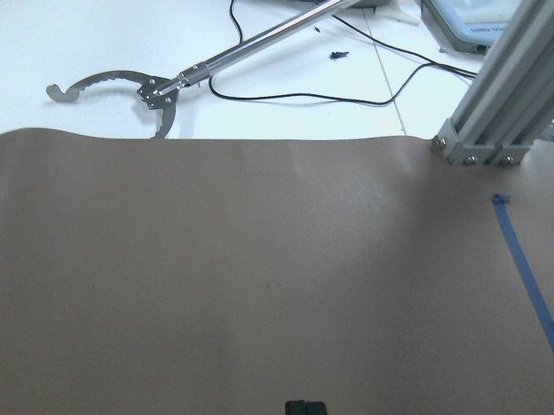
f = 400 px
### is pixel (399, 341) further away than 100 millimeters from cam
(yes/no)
Yes

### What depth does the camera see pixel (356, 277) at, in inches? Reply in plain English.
The distance between the lens and pixel (356, 277) is 10.8 inches.

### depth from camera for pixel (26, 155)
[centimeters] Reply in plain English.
Pixel (26, 155) is at a depth of 29.7 centimeters.

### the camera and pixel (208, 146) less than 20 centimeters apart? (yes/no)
No

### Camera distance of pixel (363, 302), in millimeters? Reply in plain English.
The distance from the camera to pixel (363, 302) is 265 millimeters.

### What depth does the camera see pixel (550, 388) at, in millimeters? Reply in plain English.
Pixel (550, 388) lies at roughly 248 millimeters from the camera.

